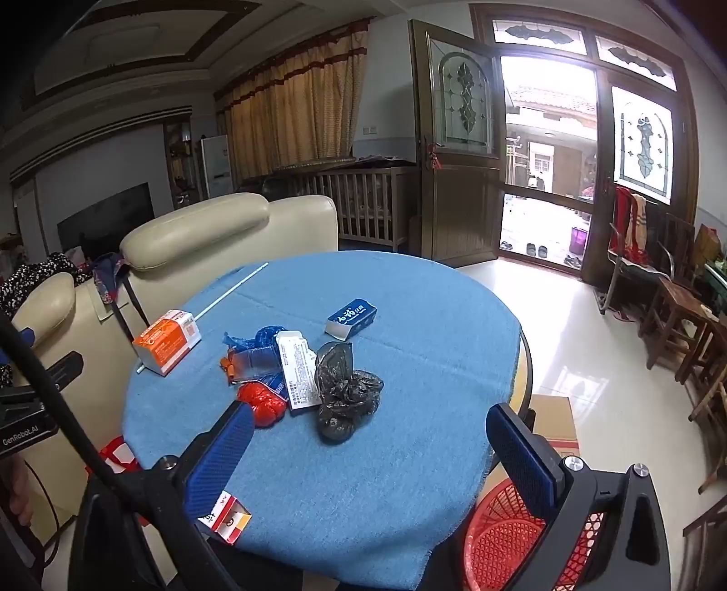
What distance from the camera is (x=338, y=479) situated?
0.29 m

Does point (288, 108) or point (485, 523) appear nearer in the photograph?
point (485, 523)

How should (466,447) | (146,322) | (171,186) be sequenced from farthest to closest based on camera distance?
(171,186)
(146,322)
(466,447)

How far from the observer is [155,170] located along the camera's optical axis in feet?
9.43

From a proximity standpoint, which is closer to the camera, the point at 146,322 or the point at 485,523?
the point at 485,523

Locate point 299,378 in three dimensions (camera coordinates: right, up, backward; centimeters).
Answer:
(-9.6, -8.1, -37.7)

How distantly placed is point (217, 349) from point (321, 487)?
14.26 inches

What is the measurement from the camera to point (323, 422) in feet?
1.06

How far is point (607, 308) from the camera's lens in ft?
5.07

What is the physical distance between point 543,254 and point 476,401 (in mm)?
2911

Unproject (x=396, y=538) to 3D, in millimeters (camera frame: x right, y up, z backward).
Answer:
(30, -229, -227)

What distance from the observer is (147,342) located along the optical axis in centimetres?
40.9

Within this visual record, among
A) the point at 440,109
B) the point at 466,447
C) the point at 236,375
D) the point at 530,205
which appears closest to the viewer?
the point at 466,447

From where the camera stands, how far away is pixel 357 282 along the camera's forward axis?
28.20 inches

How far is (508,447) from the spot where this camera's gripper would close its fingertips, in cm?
6.7

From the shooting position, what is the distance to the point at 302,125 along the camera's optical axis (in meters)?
2.73

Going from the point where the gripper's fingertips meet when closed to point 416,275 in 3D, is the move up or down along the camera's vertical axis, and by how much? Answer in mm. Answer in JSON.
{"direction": "up", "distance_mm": 158}

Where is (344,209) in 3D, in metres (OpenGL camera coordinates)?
(-0.217, 0.999, -2.378)

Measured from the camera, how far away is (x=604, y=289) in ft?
6.18

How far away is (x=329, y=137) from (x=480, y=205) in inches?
74.22

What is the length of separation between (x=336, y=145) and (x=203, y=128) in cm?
265.7

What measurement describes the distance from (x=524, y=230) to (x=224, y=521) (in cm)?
324.6

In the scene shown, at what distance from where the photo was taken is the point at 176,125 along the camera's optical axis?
9.251 feet

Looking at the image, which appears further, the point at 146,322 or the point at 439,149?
the point at 439,149

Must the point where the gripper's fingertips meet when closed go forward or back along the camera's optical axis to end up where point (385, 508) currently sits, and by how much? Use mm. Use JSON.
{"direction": "forward", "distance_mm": 124}

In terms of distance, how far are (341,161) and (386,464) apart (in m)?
2.53

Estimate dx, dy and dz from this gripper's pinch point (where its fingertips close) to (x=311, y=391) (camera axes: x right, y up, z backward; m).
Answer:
(-0.080, -0.062, -0.247)
